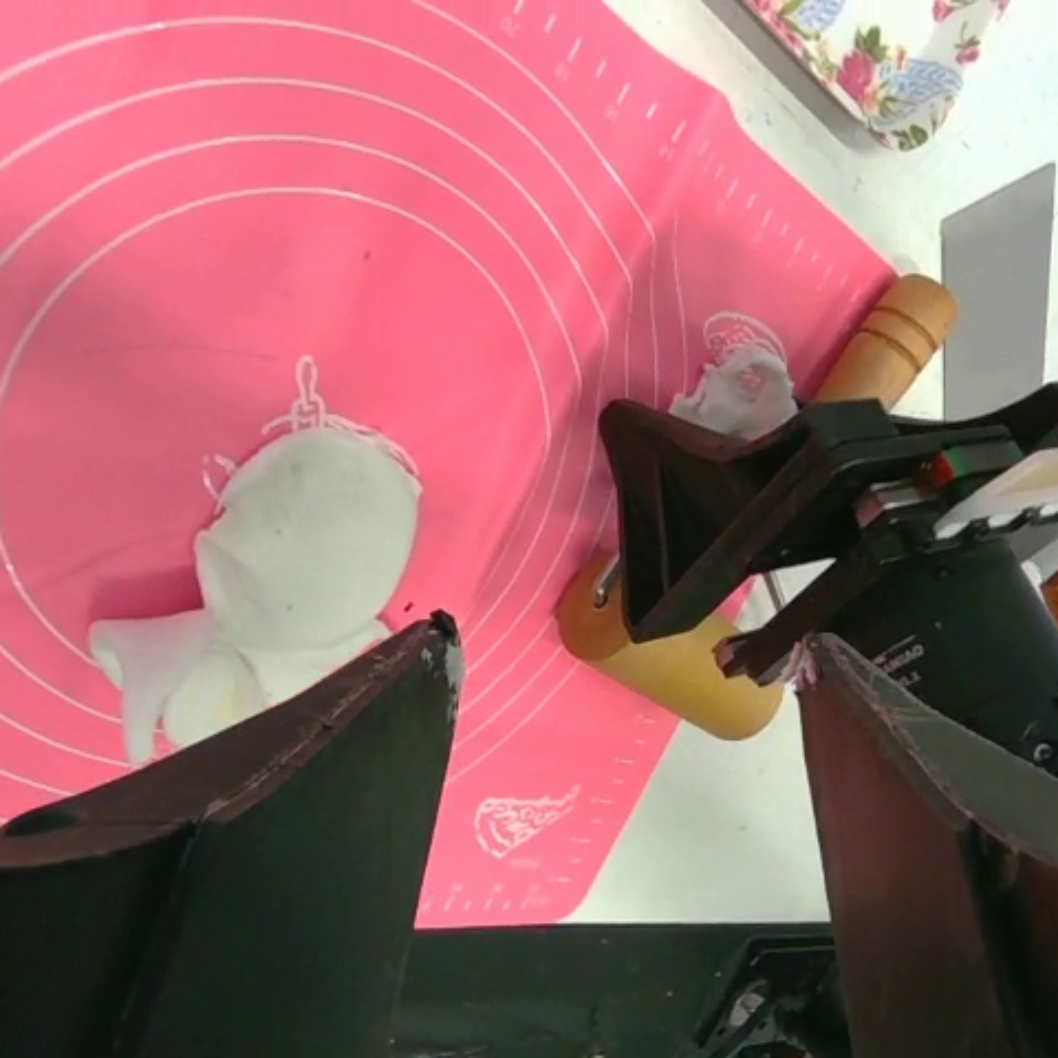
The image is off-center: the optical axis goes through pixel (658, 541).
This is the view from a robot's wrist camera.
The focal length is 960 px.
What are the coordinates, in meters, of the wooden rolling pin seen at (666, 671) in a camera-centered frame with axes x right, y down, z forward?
(0.003, 0.044, 0.322)

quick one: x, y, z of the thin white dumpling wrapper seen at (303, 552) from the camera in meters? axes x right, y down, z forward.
(-0.098, 0.003, 0.262)

